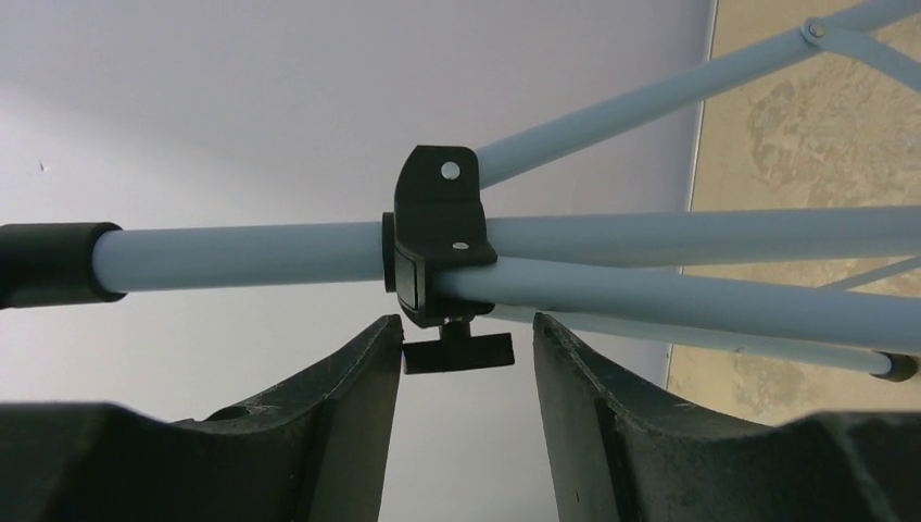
The black clamp at (x=436, y=241) lies ahead of the gripper tips, along the gripper axis, by 0.4 in.
Compared with the fingertips, the black clamp at (x=436, y=241) sits off to the side by 0.3 in to the left.
